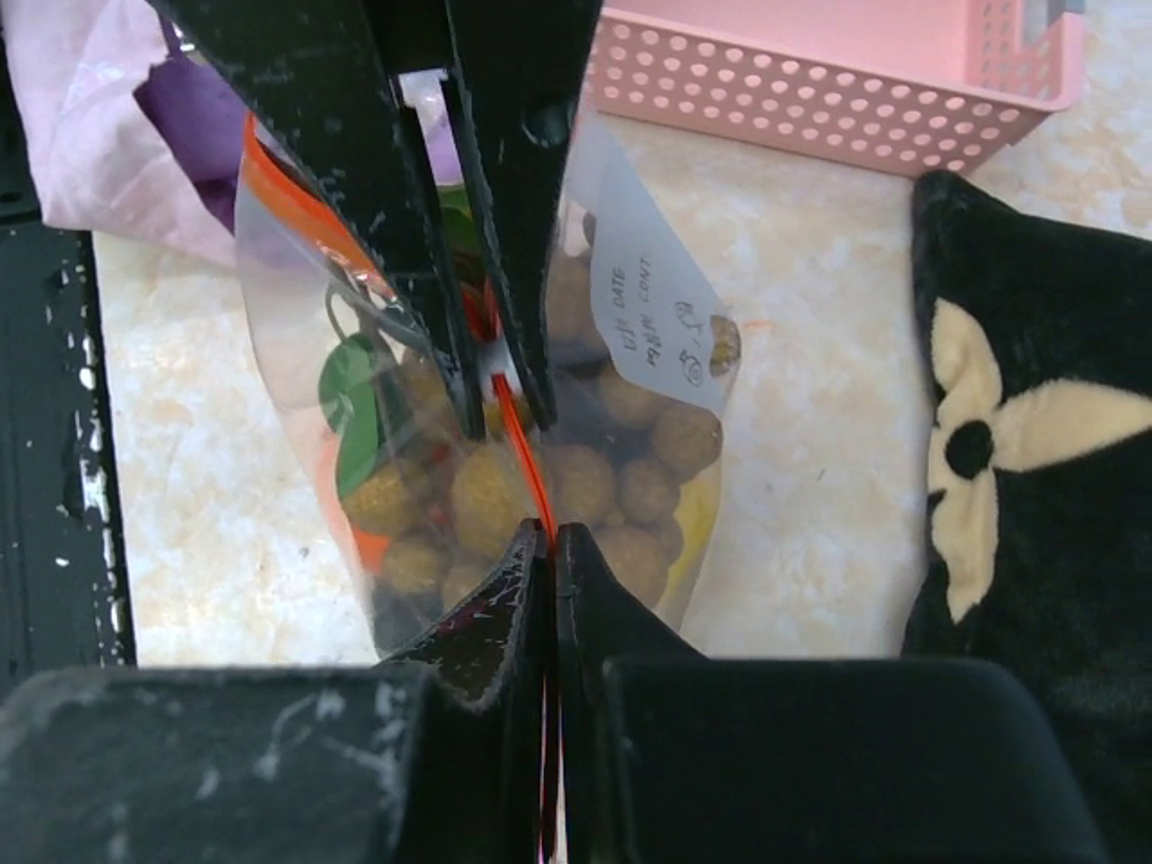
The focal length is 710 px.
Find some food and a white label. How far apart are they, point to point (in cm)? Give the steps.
Food: at (650, 490), depth ≈ 19.3 cm
White label: at (654, 301), depth ≈ 19.3 cm
Difference in the image plane ≈ 5.2 cm
Depth difference = 19.3 - 19.3 = 0.0 cm
Distance = sqrt(difference in the image plane^2 + depth difference^2) = sqrt(5.2^2 + 0.0^2) = 5.2 cm
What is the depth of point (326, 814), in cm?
3.0
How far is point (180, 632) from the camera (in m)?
0.34
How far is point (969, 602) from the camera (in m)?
0.32
